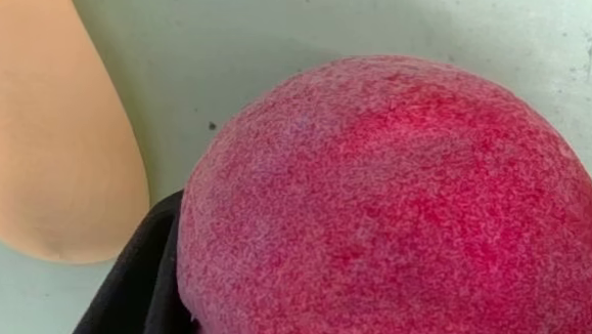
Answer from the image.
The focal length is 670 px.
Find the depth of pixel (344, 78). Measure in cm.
9.6 cm
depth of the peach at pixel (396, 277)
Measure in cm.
7.8 cm
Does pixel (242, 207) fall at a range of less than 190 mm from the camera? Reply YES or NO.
YES
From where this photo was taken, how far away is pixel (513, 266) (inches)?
3.1 in
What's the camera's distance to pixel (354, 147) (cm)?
8.5 cm
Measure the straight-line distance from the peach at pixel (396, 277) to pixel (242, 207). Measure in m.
0.022 m
